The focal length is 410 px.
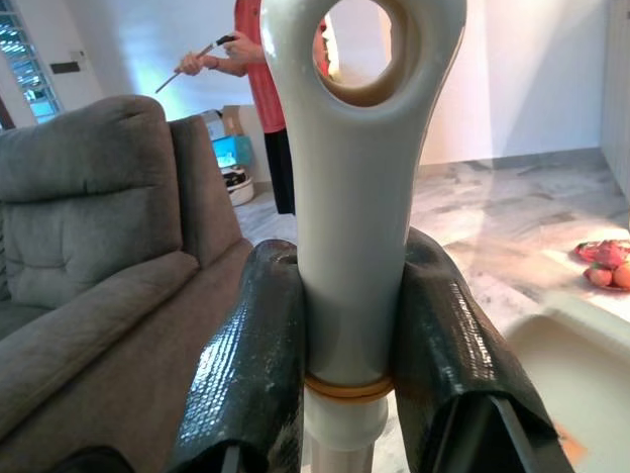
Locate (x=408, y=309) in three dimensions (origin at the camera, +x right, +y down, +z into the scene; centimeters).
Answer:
(1.7, 1.3, 7.4)

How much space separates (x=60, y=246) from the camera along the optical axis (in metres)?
1.06

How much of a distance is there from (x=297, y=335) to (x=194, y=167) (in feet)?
3.40

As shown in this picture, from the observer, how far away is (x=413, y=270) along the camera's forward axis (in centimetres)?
7.9

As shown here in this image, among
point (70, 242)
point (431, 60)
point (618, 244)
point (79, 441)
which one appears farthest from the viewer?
point (618, 244)

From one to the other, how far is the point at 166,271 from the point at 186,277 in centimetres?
5.4

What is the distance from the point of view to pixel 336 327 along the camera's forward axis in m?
0.08

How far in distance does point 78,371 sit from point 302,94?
0.93 meters

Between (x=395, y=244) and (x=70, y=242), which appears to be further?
(x=70, y=242)

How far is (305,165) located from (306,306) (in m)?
0.03

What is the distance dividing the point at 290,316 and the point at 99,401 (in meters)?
0.93

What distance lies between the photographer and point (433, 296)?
7.2 cm

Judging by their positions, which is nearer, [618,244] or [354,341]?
[354,341]

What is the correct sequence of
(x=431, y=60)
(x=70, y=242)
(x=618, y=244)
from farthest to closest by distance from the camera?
1. (x=618, y=244)
2. (x=70, y=242)
3. (x=431, y=60)

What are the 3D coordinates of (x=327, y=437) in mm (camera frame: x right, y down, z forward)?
(3, 47, 97)

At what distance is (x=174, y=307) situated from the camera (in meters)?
0.94

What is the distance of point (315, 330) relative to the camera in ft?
0.27

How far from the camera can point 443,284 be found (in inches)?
2.99

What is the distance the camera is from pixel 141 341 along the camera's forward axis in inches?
34.45

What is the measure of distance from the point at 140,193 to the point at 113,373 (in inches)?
15.46

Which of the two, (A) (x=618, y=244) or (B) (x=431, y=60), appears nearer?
(B) (x=431, y=60)

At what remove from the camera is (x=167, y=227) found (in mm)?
978

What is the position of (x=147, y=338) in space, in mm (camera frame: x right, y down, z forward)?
(-359, 218, 884)
